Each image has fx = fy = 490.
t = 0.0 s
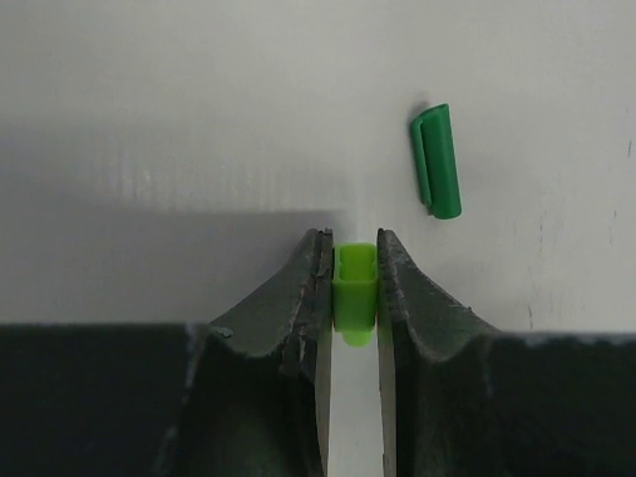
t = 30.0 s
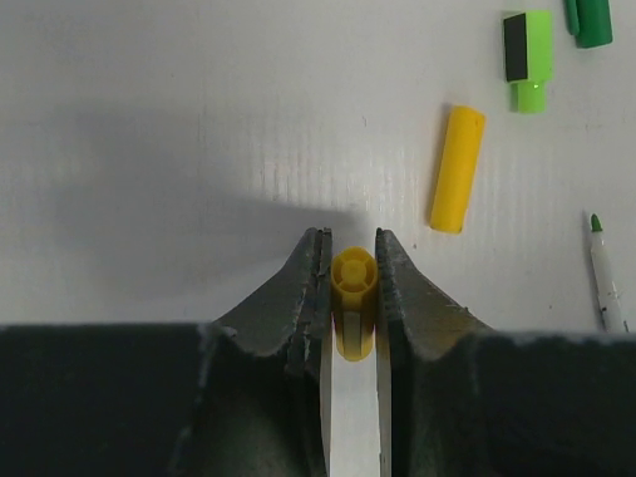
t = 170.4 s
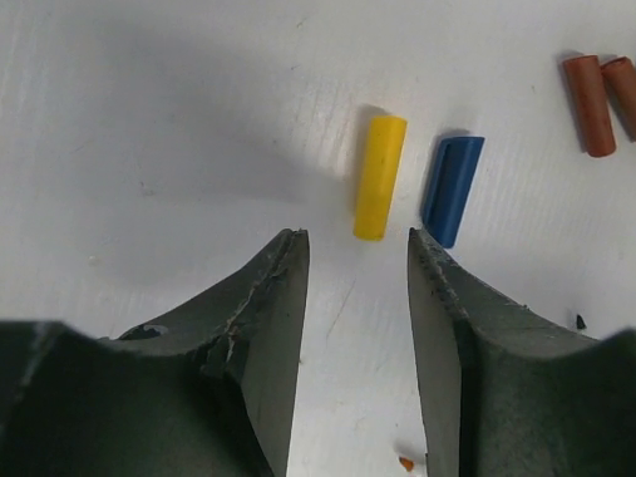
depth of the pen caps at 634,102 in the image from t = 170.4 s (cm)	19.2
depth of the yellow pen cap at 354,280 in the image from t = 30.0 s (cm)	11.3
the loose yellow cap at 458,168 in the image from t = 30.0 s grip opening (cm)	1.1
